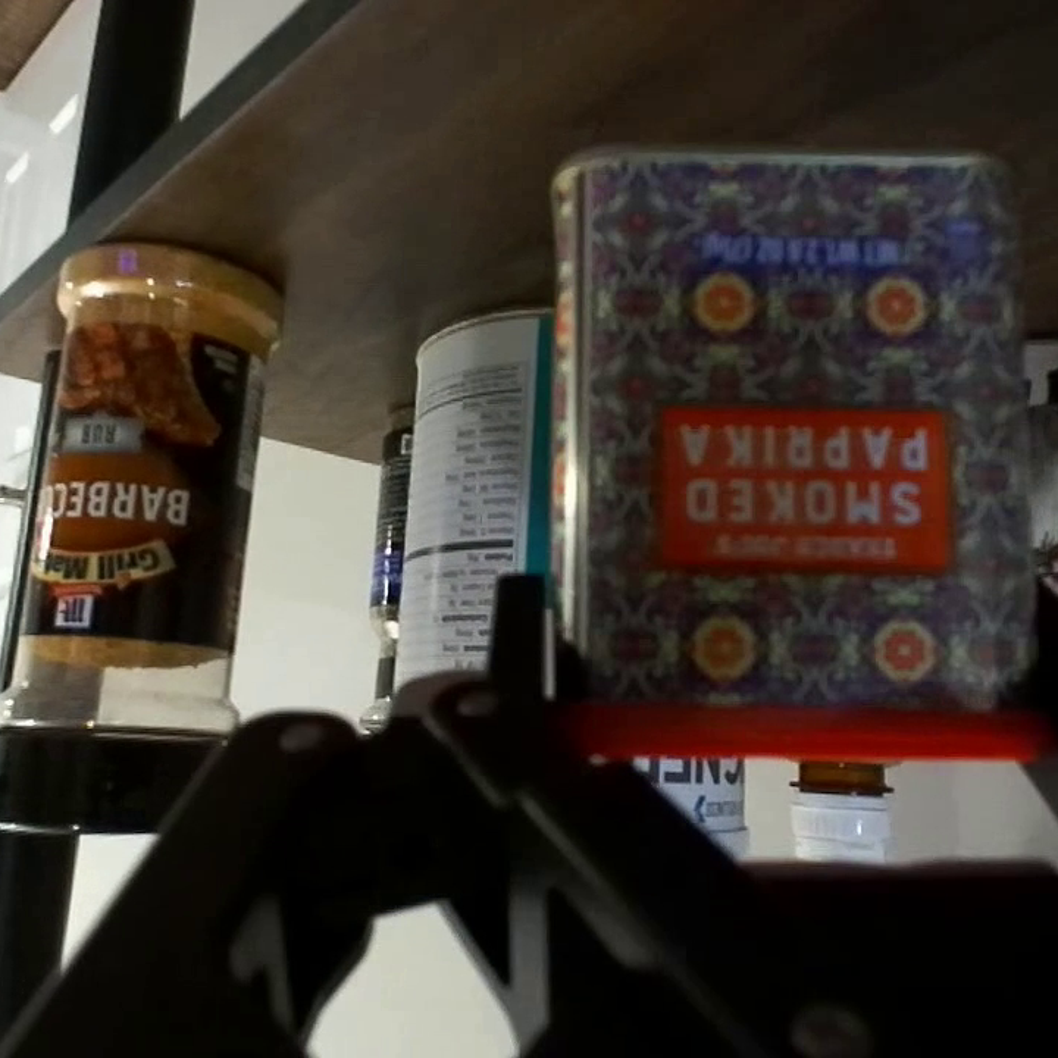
A grasp on the patterned smoked paprika tin requires a jaw opening of about 6.0 centimetres.
